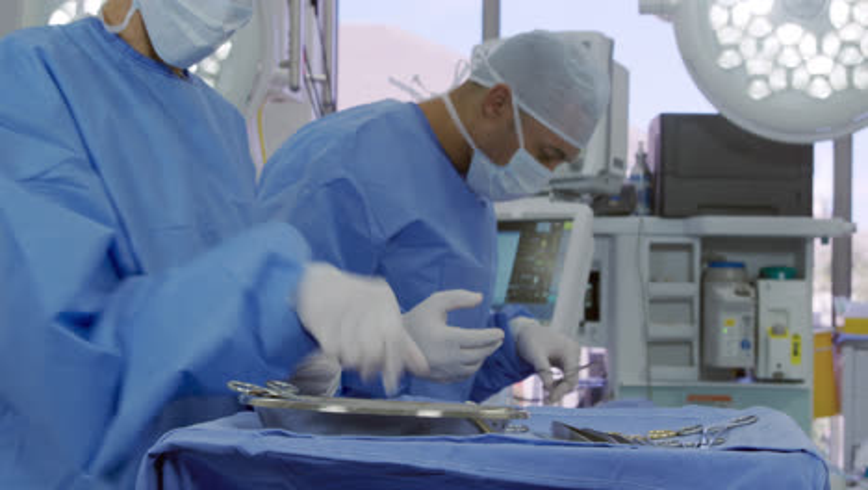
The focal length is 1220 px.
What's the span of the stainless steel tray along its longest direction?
About 0.35 meters.
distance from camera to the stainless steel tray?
The depth is 1.51 meters.
